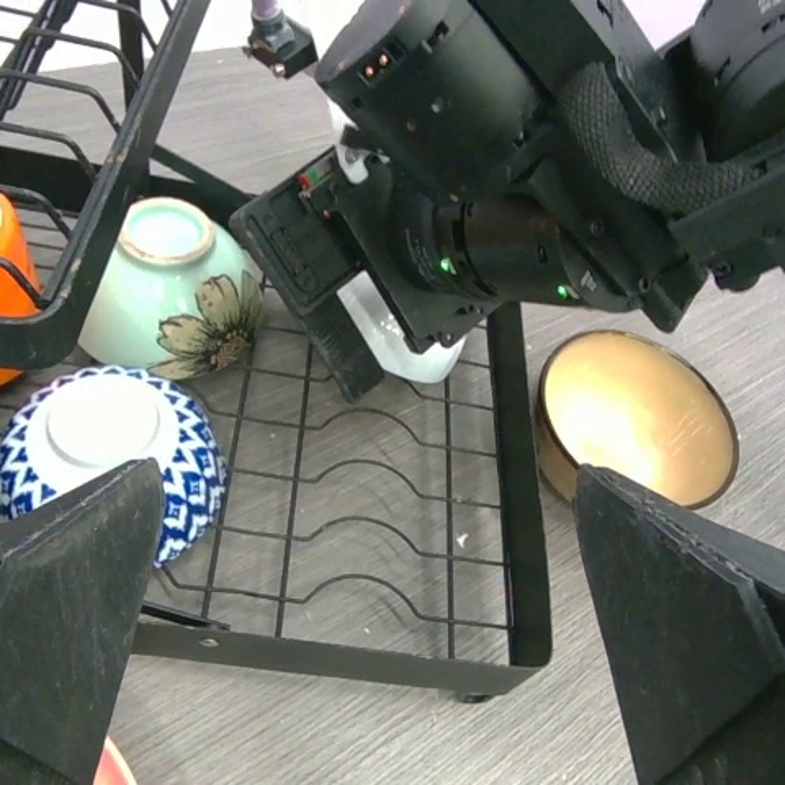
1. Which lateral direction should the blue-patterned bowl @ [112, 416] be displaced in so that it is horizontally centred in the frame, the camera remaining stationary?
right
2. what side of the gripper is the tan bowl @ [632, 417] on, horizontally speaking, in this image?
right
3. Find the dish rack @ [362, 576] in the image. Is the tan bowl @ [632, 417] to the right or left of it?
right
